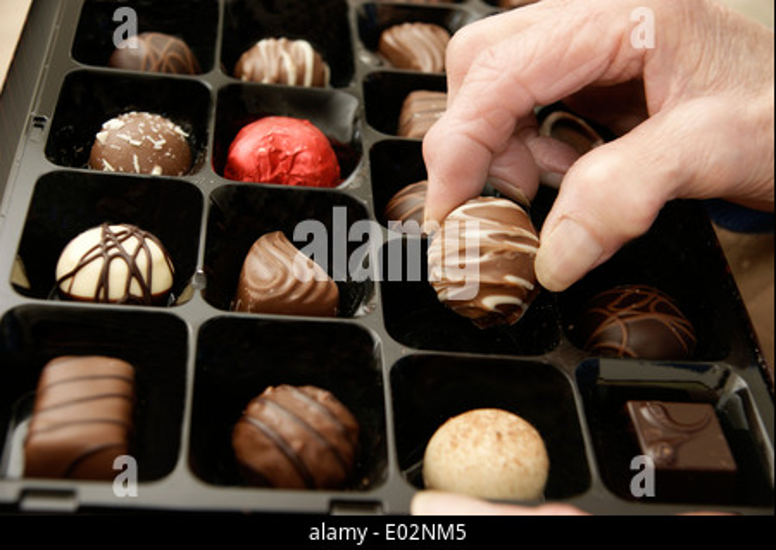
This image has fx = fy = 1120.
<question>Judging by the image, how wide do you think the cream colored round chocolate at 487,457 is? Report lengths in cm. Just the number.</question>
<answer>2.6</answer>
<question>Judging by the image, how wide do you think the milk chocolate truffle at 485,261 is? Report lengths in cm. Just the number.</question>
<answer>2.4</answer>
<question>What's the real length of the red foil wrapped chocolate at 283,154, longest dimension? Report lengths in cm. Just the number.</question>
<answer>2.8</answer>
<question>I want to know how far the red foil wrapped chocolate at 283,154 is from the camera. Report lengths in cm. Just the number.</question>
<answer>29.2</answer>
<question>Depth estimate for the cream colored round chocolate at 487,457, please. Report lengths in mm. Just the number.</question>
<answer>237</answer>
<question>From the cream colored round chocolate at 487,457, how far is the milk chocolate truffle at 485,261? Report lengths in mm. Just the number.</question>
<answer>45</answer>
